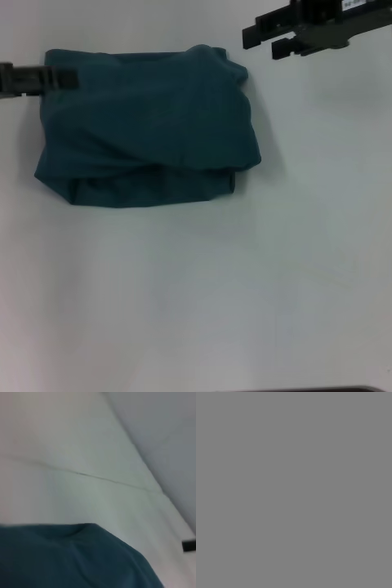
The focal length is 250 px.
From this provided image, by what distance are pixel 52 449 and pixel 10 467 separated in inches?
5.64

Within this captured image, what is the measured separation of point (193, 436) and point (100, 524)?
614mm

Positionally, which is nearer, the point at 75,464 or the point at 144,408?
the point at 75,464

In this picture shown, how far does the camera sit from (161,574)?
1.695 feet

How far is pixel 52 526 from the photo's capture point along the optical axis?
0.369 metres

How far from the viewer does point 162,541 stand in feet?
2.066

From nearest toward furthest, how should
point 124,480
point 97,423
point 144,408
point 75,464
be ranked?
point 75,464 < point 124,480 < point 97,423 < point 144,408

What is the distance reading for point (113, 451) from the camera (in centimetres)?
78.8

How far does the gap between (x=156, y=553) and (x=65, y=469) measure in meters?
0.274

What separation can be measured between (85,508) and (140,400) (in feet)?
2.428

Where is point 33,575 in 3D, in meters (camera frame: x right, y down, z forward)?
(-0.067, 0.089, 0.257)

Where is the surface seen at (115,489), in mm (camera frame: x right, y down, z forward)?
(44, 0, 625)

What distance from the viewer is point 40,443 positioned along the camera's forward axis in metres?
0.491

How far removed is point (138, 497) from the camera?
2.318ft

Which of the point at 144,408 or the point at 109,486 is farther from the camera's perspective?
the point at 144,408

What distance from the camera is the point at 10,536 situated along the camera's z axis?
0.855ft

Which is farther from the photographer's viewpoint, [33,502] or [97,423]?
[97,423]

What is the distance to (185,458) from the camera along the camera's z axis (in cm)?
92.6

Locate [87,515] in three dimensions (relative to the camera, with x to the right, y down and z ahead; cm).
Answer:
(-1.9, 4.8, 46.1)

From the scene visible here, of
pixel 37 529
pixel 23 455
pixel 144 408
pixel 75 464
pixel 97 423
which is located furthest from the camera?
pixel 144 408

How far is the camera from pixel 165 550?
60.7 cm

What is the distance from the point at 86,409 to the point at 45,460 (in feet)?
1.441

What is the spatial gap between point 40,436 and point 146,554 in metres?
0.330
